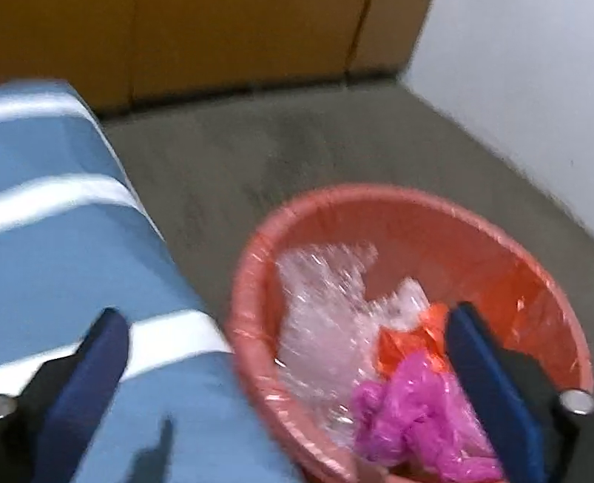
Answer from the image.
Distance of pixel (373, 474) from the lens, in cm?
Around 21.2 cm.
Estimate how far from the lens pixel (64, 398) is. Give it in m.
0.074 m or so.
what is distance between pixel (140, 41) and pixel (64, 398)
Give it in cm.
My estimate is 115.6 cm.
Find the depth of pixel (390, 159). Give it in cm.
I'd estimate 137.9 cm.
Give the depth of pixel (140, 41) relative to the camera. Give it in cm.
Pixel (140, 41) sits about 103.5 cm away.
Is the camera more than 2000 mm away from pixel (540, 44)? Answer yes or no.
no
